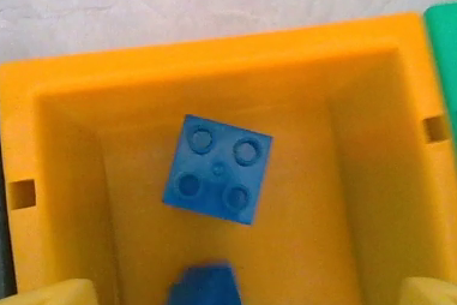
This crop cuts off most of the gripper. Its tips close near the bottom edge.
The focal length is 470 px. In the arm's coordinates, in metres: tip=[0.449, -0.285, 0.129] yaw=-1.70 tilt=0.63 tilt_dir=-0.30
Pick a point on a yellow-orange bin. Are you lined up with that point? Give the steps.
Yellow-orange bin: pixel (383, 46)
Spot straight below the gripper: (216, 252)
Error right in the picture ≈ 0.042 m
Error up in the picture ≈ 0.063 m
Picture right, in the arm's axes = (cos(yaw), sin(yaw)) = (cos(-1.70), sin(-1.70)) = (-0.129, -0.992)
Picture up, in the arm's axes = (-sin(yaw), cos(yaw)) = (0.992, -0.129)
Move = error right · picture right + error up · picture up = 0.042 · (-0.129, -0.992) + 0.063 · (0.992, -0.129) = (0.057, -0.050) m
Goal = tip + move = (0.449, -0.285) + (0.057, -0.050) = (0.506, -0.335) m
Length of the move = √(0.057² + (-0.050)²) = 0.076 m
Lined up (within 0.02 m)? 0.076 ≥ 0.02, so no
